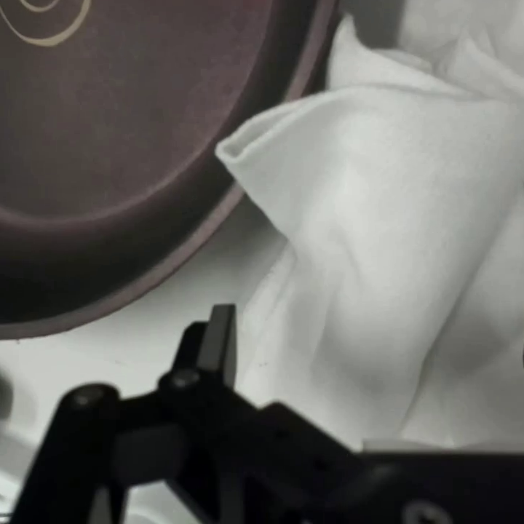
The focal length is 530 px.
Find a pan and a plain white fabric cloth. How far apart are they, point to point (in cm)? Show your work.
Pan: at (24, 188), depth: about 26.6 cm
Plain white fabric cloth: at (380, 166), depth: about 14.0 cm
Gap across the image: about 15.4 cm
Depth gap = 26.6 - 14.0 = 12.6 cm
Distance = sqrt(gap across the image^2 + depth gap^2) = sqrt(15.4^2 + 12.6^2) = 19.9 cm
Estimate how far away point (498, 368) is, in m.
0.173
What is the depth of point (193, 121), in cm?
22.9
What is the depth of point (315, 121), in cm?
13.8
